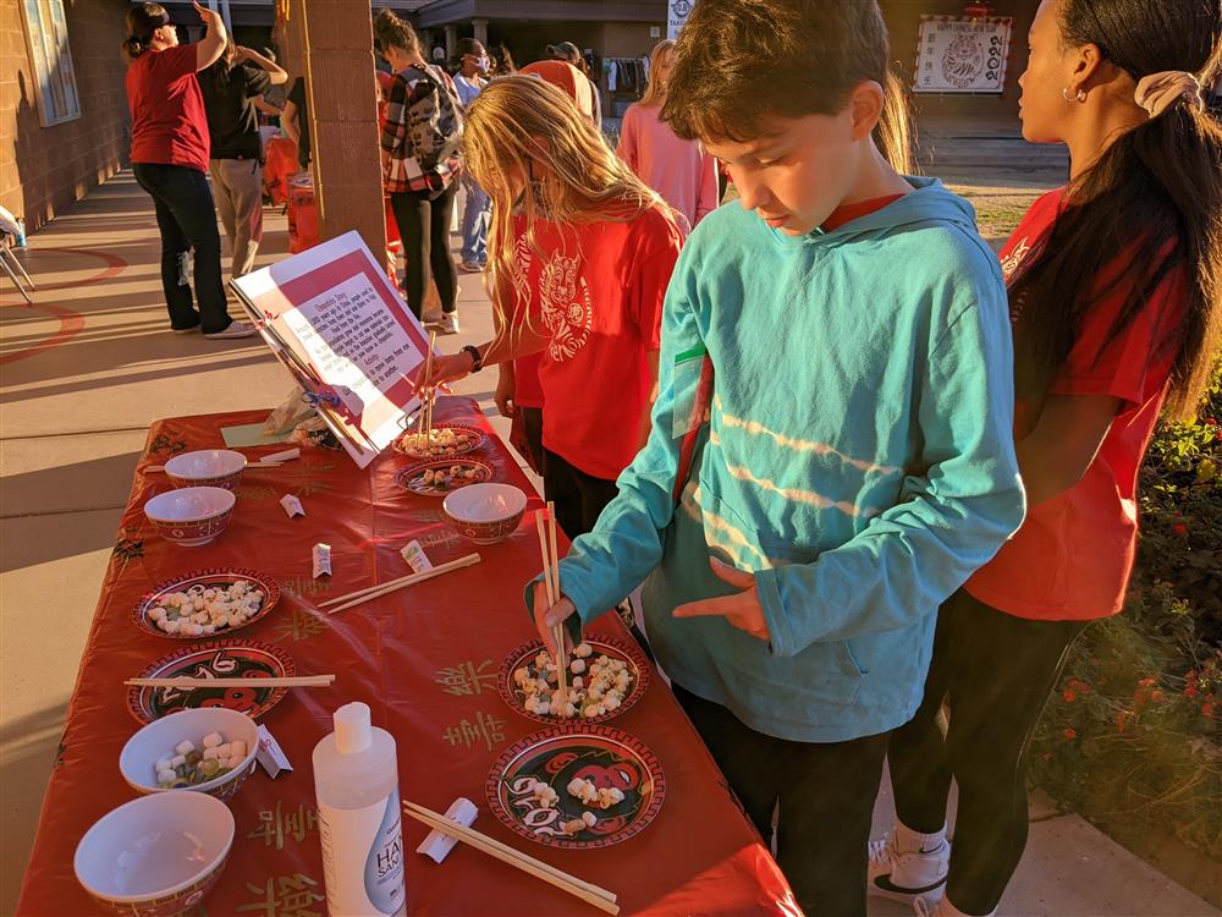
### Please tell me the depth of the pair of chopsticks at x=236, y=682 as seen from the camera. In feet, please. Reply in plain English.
Around 4.9ft.

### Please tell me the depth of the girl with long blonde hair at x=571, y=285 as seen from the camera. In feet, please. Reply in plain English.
Around 6.6ft.

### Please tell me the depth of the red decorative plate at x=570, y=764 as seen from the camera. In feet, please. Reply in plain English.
Around 4.5ft.

